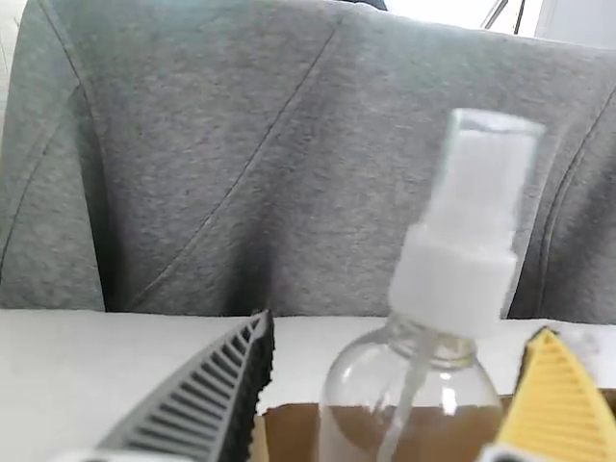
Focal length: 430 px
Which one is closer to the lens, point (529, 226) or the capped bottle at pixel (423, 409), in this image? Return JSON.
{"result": "capped bottle at pixel (423, 409)"}

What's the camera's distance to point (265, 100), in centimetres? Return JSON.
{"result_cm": 27.4}

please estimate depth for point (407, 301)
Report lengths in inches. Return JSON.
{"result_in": 4.4}

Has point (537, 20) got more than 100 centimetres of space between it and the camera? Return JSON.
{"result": true}

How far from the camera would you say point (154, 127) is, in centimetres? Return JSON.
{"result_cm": 28.1}

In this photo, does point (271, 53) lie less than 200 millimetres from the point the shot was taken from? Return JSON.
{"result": false}

